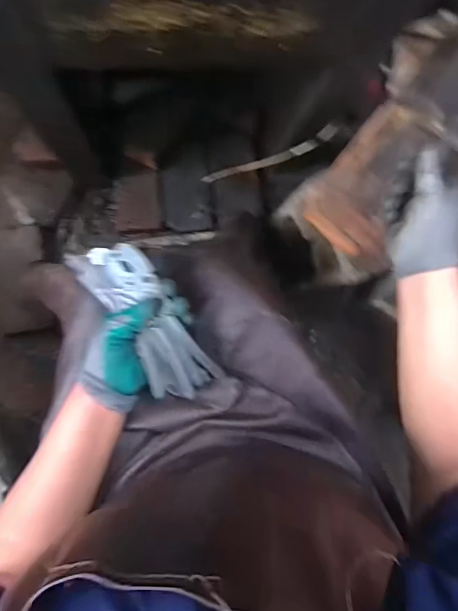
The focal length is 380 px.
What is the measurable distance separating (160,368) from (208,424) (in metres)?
0.084

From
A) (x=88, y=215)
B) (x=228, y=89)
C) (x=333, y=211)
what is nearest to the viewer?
(x=333, y=211)

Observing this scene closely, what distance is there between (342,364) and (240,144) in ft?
1.935

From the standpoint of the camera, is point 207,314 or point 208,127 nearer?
point 207,314

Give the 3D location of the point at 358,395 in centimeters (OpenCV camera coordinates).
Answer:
(30.9, 21.0, 94.8)

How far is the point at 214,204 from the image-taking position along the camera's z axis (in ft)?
3.010

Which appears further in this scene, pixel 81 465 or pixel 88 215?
pixel 88 215

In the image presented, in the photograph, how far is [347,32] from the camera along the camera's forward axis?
0.744 meters

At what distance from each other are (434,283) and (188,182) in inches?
26.02

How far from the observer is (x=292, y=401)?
0.434 m

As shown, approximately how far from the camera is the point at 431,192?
0.375 meters

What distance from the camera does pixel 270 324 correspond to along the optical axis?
1.499ft

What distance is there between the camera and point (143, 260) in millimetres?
395

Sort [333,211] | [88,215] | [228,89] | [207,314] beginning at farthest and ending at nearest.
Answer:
[88,215] → [228,89] → [333,211] → [207,314]

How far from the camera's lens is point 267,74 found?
786mm

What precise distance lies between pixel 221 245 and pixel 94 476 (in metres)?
0.288

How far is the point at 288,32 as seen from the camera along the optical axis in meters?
0.437

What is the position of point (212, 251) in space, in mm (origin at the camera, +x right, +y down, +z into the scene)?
(-21, -69, 473)

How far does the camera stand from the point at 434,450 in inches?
14.43

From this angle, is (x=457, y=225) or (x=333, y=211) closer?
(x=457, y=225)

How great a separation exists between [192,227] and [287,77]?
0.407 m

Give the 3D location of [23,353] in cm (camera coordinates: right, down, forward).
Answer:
(-53.8, 11.9, 101.0)

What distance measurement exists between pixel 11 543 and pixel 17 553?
0.010 meters
